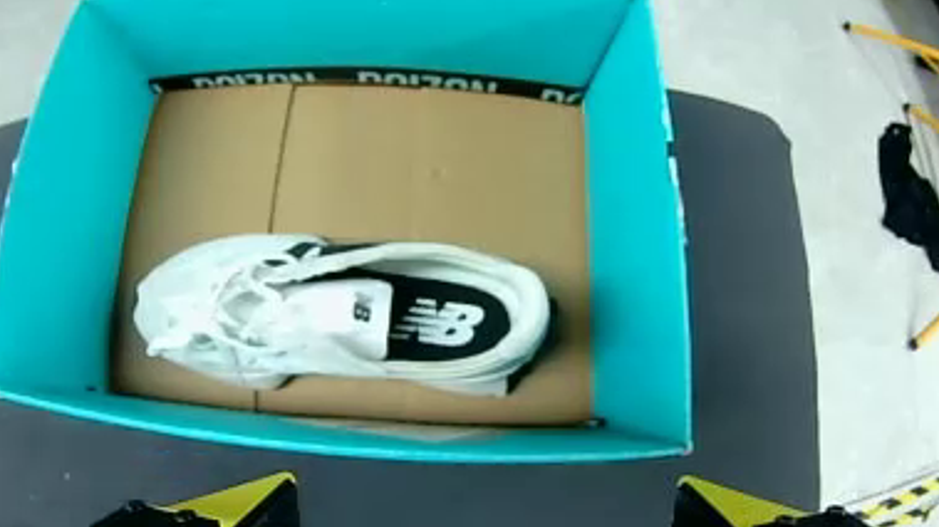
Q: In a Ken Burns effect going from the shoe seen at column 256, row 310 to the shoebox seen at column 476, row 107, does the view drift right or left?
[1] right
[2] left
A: 1
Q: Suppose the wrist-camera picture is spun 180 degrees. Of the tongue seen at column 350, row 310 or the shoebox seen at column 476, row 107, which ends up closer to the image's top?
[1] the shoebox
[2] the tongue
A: 2
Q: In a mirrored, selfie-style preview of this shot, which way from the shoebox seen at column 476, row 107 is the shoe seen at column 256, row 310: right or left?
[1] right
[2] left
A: 1
